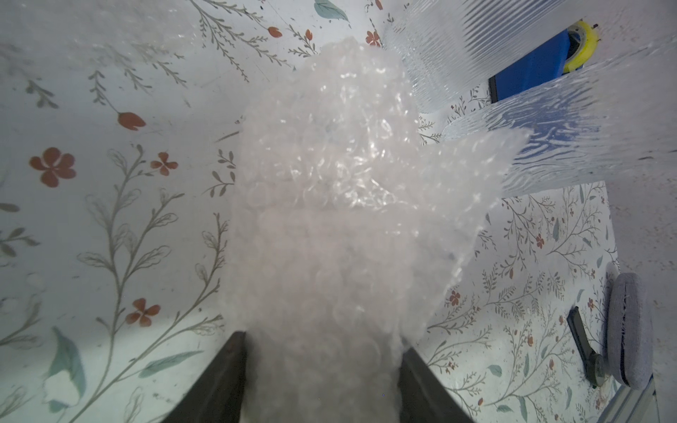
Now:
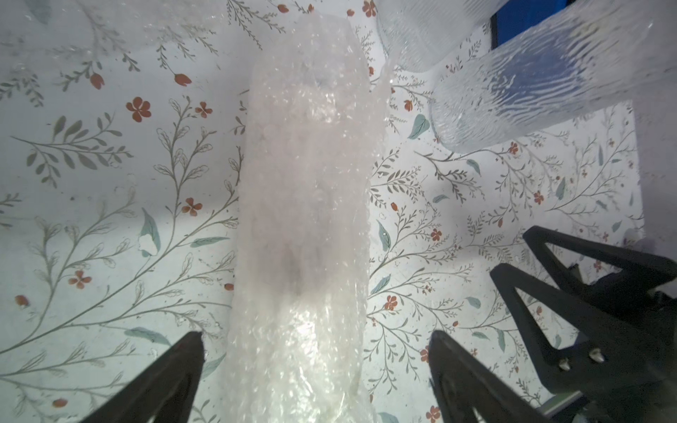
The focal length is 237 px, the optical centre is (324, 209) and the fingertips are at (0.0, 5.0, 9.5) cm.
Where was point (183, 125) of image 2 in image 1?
[130, 188]
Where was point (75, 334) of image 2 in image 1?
out of view
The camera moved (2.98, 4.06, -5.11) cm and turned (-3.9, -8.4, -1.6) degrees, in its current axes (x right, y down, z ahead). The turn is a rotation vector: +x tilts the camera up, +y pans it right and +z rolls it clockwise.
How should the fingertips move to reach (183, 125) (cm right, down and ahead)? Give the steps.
Match in image 1: (130, 188)
Lens distortion: small, but non-square pixels can throw off triangulation
Depth ~ 18.8 cm
Right of the camera ~ -11.2 cm
Down from the camera ~ -6.2 cm
Offset = (right, down, depth) - fingertips = (-11.2, -6.2, 18.8) - (0.0, 5.0, 9.5) = (-11.2, -11.2, 9.3) cm
Between the fingers? no
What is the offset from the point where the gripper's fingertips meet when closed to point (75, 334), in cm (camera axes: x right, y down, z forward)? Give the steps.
Match in image 1: out of view, so can't triangulate
Depth ~ 16.7 cm
Right of the camera ~ -17.6 cm
Down from the camera ~ 8.3 cm
Offset = (right, down, depth) - fingertips = (-17.6, 8.3, 16.7) - (0.0, 5.0, 9.5) = (-17.6, 3.3, 7.2) cm
Between the fingers? no
